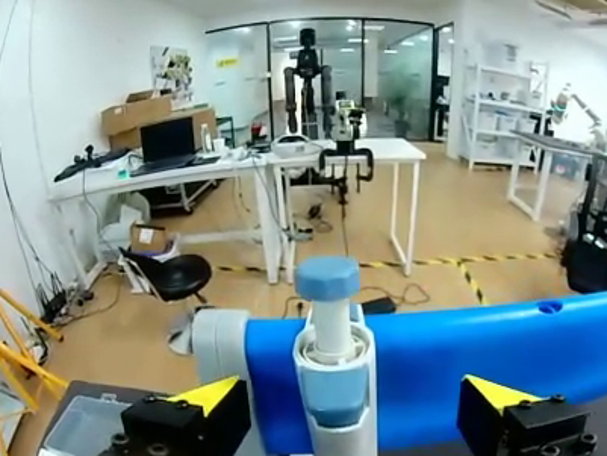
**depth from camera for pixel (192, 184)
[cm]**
305.7

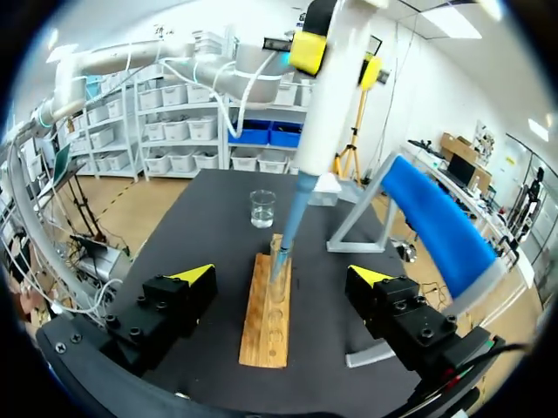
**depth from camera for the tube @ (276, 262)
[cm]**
18.6

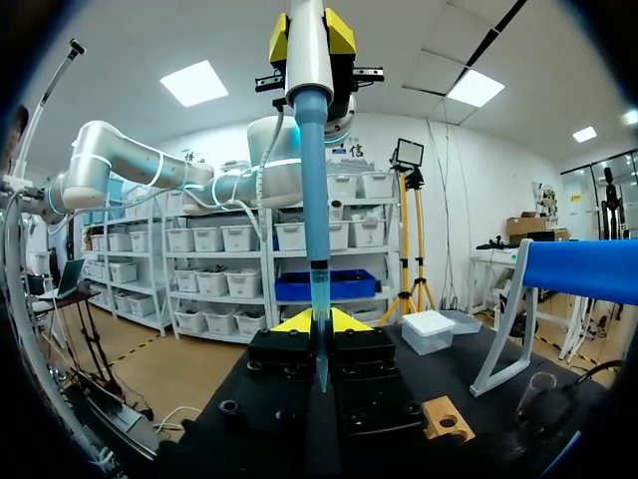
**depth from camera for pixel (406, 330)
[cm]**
48.7

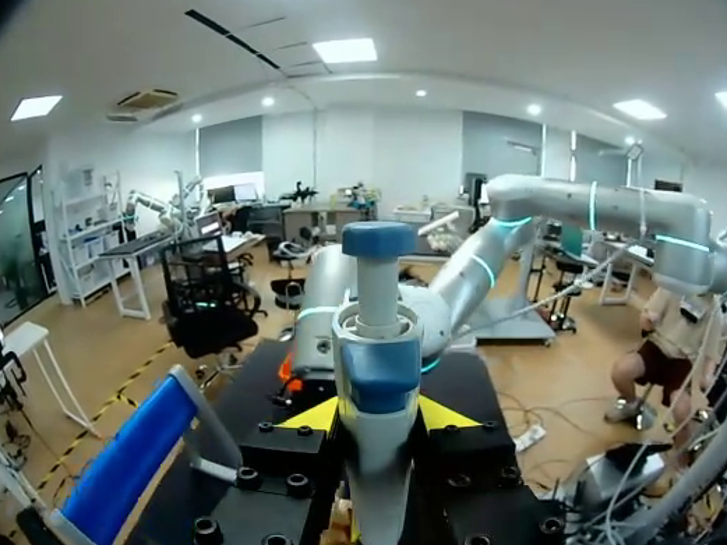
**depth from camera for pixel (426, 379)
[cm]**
71.7

